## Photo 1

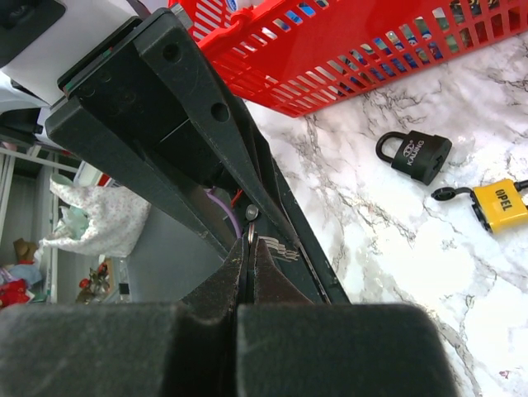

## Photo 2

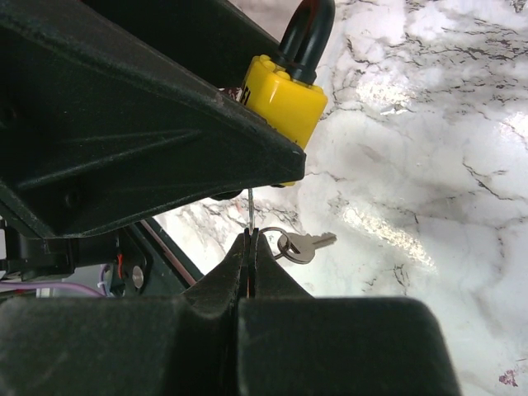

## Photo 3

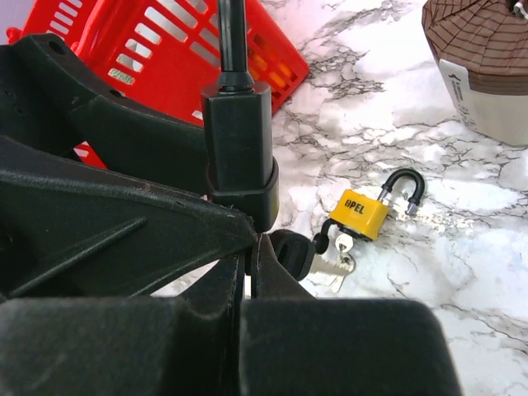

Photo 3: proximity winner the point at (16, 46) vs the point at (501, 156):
The point at (16, 46).
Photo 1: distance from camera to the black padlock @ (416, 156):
38.0 cm.
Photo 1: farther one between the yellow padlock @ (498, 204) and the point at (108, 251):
The point at (108, 251).
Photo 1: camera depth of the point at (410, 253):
38.7 cm.
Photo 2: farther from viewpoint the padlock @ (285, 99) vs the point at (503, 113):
The point at (503, 113).
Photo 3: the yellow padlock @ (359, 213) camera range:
30.1 cm.
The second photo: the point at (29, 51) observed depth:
6.7 cm.
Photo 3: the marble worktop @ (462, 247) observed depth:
26.7 cm.
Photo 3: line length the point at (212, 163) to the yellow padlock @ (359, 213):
22.2 cm.
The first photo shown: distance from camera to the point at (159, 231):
80.0 cm.
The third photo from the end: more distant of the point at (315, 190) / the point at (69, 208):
The point at (69, 208).
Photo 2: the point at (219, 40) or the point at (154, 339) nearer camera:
The point at (154, 339).
